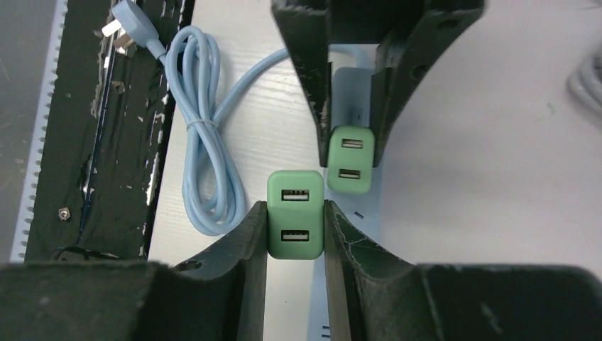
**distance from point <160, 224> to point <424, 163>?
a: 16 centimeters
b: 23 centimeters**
b

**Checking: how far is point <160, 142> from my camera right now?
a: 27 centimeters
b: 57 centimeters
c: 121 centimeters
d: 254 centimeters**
a

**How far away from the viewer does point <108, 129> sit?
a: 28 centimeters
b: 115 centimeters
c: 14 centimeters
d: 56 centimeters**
a

